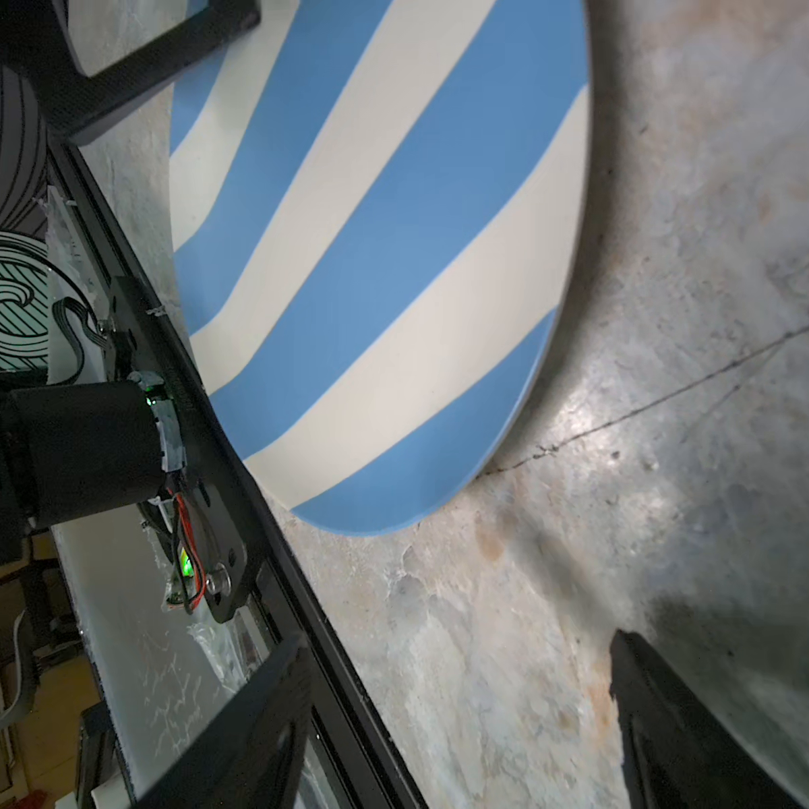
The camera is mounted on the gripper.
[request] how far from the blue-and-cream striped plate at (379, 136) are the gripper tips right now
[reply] 12.5 cm.
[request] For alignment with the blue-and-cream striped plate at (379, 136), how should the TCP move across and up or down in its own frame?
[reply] Left: 2.1 cm / up: 9.3 cm.
